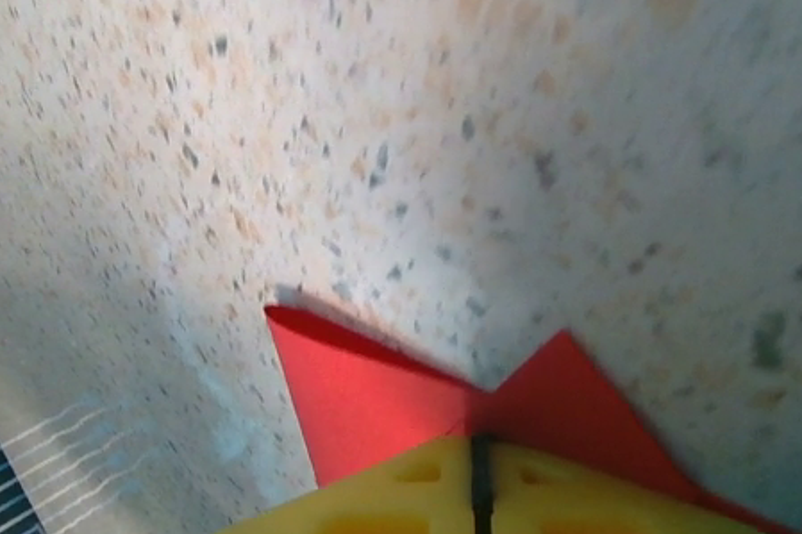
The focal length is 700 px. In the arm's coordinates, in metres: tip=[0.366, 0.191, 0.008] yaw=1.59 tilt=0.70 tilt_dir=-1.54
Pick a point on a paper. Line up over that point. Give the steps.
Paper: at (367, 392)
Spot straight below the gripper: (493, 462)
Offset right in the picture ~ -0.023 m
Offset up in the picture ~ 0.000 m
Picture right, in the arm's axes = (cos(yaw), sin(yaw)) = (cos(1.59), sin(1.59)) = (-0.019, 1.000)
Picture up, in the arm's axes = (-sin(yaw), cos(yaw)) = (-1.000, -0.019)
Move = offset right * picture right + offset up * picture up = -0.023 * (-0.019, 1.000) + 0.000 * (-1.000, -0.019) = (0.000, -0.023) m
Goal = tip + move = (0.366, 0.191) + (0.000, -0.023) = (0.366, 0.168) m
Length of the move = sqrt(0.000**2 + (-0.023)**2) = 0.023 m
Lined up already (within 0.02 m)? 0.023 >= 0.02, so no
